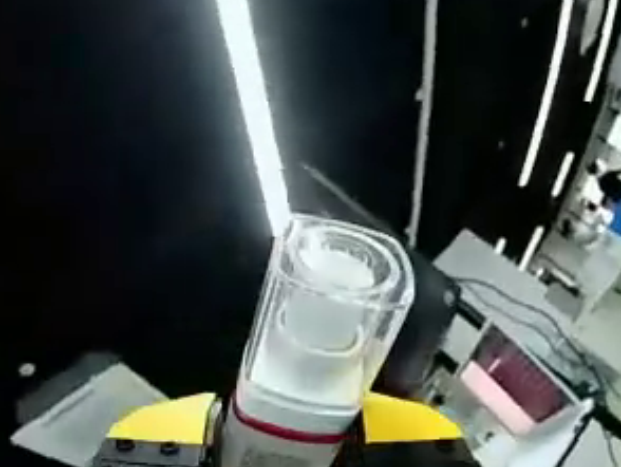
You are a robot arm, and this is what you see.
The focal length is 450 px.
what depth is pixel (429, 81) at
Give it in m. 3.15m
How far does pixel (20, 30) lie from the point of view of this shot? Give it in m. 1.24m
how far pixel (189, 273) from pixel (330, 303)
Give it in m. 2.70m
